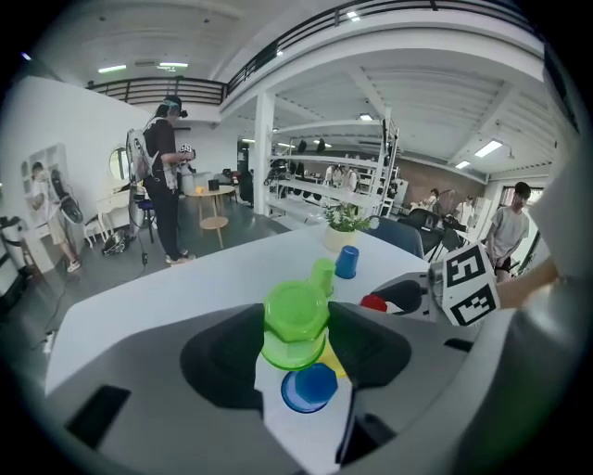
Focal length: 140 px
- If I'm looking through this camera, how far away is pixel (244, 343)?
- 6 centimetres
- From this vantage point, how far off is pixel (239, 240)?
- 200 centimetres
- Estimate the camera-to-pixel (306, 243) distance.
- 53 centimetres
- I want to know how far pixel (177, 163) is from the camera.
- 98 centimetres
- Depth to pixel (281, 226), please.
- 262 centimetres
